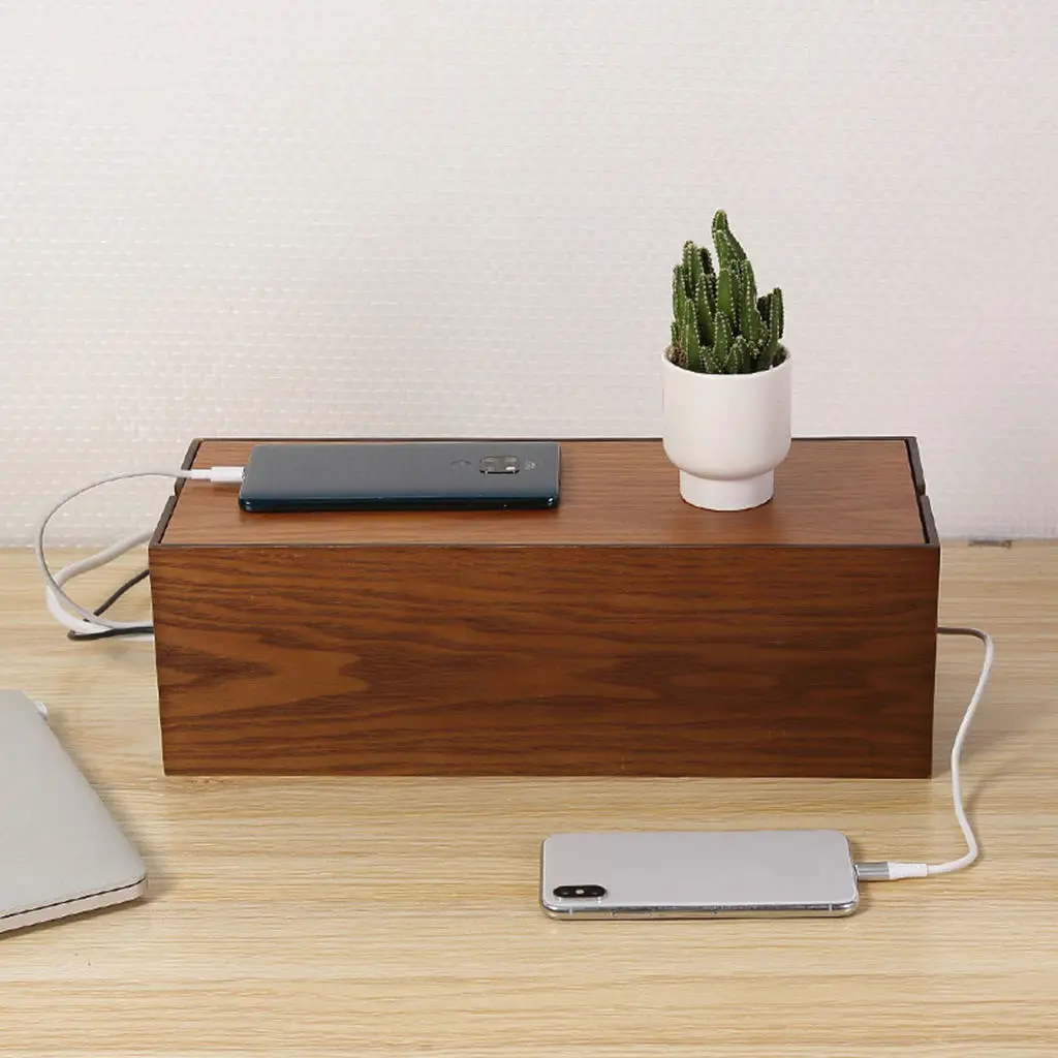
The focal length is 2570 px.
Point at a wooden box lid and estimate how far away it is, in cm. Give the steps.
Position in the image: (602, 505)
Edges: (163, 517), (925, 495)
Size in the image = sqrt((925 - 163)^2 + (517 - 495)^2) = 762 px
Real size ≈ 37.9 cm
Distance from the camera = focal length * real size / size in the image = 2570 * 37.9 / 762 = 127.8 cm
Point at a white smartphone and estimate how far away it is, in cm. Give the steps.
Position in the image: (698, 875)
Edges: (542, 875), (853, 872)
Size in the image = sqrt((853 - 542)^2 + (875 - 872)^2) = 311 px
Real size ≈ 14.5 cm
Distance from the camera = focal length * real size / size in the image = 2570 * 14.5 / 311 = 119.8 cm
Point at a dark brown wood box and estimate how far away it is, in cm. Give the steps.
Position in the image: (558, 628)
Edges: (161, 645), (933, 613)
Size in the image = sqrt((933 - 161)^2 + (645 - 613)^2) = 773 px
Real size ≈ 38.0 cm
Distance from the camera = focal length * real size / size in the image = 2570 * 38.0 / 773 = 126.3 cm
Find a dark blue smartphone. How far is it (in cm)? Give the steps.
Position in the image: (401, 476)
Edges: (243, 479), (557, 473)
Size in the image = sqrt((557 - 243)^2 + (479 - 473)^2) = 314 px
Real size ≈ 16.0 cm
Distance from the camera = focal length * real size / size in the image = 2570 * 16.0 / 314 = 131.0 cm
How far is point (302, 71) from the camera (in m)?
1.50
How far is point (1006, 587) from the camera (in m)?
1.49
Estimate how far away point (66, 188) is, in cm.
153.0
